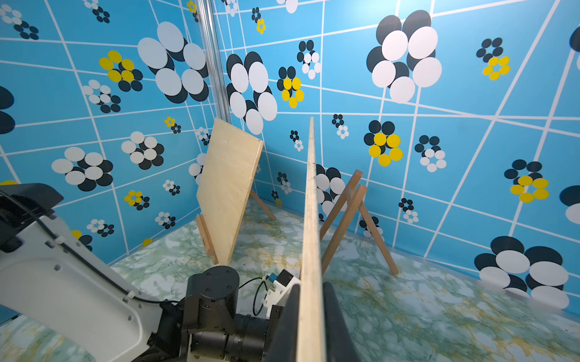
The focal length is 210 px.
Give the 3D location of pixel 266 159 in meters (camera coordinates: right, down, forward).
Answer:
(-0.087, -0.079, 0.798)

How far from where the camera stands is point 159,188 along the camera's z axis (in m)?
0.730

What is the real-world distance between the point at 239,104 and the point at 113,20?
373 millimetres

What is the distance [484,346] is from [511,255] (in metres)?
0.200

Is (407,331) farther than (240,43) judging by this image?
No

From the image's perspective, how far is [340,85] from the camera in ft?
1.784

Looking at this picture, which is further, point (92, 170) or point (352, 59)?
point (92, 170)

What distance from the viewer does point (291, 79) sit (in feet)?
2.048

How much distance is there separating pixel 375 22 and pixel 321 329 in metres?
0.576

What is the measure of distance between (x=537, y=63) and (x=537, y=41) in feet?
0.108

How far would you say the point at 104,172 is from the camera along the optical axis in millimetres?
612

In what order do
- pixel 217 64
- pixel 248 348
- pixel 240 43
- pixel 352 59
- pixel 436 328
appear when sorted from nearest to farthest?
1. pixel 248 348
2. pixel 436 328
3. pixel 352 59
4. pixel 240 43
5. pixel 217 64

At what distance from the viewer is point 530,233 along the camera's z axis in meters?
0.398

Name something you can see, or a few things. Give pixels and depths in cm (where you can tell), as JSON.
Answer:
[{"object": "plywood board", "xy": [312, 205]}, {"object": "bare wooden easel stand", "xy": [350, 208], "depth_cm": 38.4}]

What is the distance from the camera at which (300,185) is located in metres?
0.737

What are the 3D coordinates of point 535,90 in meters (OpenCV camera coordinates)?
(0.438, -0.151, 0.337)

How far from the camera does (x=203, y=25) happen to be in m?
0.711

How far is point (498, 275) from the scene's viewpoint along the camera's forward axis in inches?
17.91
